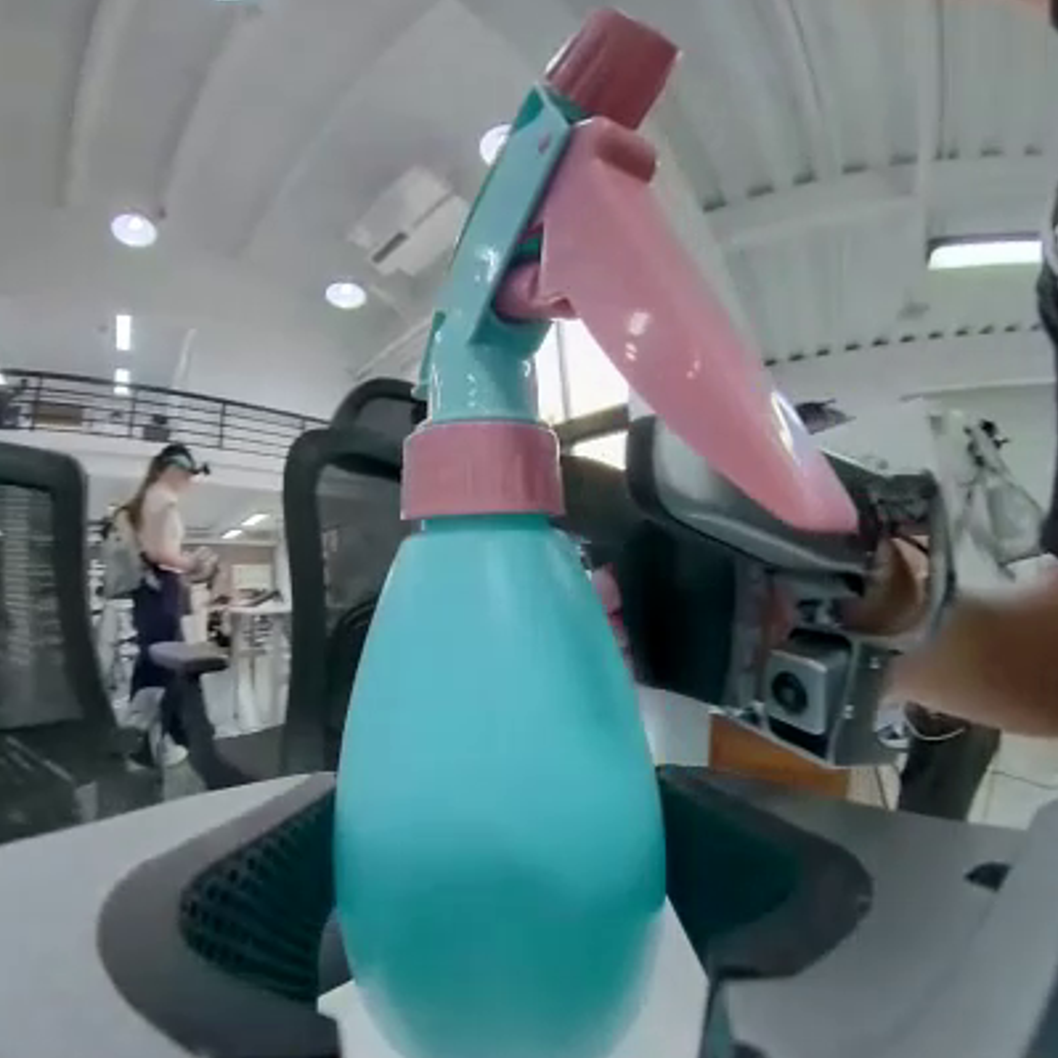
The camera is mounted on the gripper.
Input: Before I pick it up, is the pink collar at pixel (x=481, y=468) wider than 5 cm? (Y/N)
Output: N
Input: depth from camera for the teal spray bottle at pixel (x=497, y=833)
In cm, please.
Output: about 7.3 cm
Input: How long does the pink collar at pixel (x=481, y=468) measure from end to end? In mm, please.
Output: about 39 mm
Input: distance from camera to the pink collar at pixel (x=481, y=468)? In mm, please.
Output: about 94 mm
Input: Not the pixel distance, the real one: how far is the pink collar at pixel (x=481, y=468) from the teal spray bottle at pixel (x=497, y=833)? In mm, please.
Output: about 82 mm
